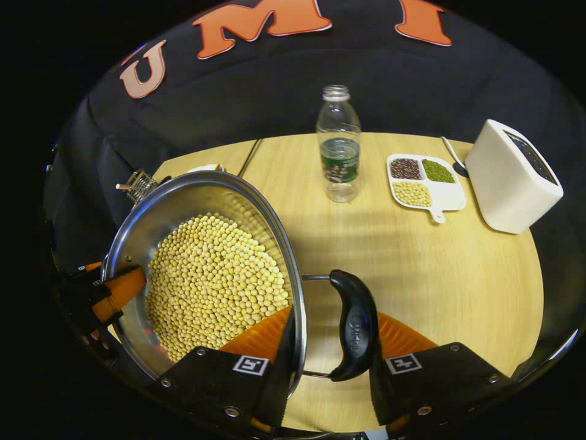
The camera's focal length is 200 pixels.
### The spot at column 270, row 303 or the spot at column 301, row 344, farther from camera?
The spot at column 270, row 303.

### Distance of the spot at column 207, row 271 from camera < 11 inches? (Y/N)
Y.

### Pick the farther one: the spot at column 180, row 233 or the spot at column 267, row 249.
The spot at column 180, row 233.

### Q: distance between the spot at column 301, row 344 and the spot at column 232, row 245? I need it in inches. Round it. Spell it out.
Five inches.

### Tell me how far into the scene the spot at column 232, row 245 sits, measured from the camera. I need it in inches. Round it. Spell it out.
Seven inches.

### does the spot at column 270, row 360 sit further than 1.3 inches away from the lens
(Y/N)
Y.

